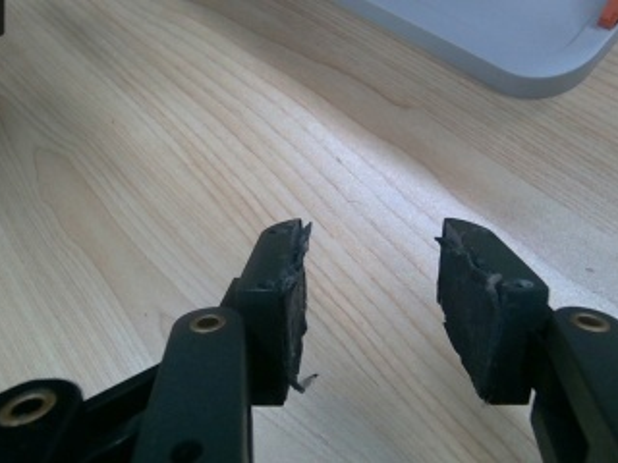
### Of the two, pixel (489, 394) and pixel (447, 429), which is closest to the camera?
pixel (489, 394)

### What is the distance between the camera and pixel (528, 163)? Answer in cm.
14.2

### Compute the depth difference, pixel (134, 145) minus pixel (582, 211). Answer in cm.
7.7

### Pixel (118, 232) — depth? Answer in cm.
19.5

### Pixel (242, 101) — depth? Answer in cm.
19.3

### What's the as-the-crow-flies distance from pixel (118, 232) to pixel (528, 163)? Answer in cm.
17.2

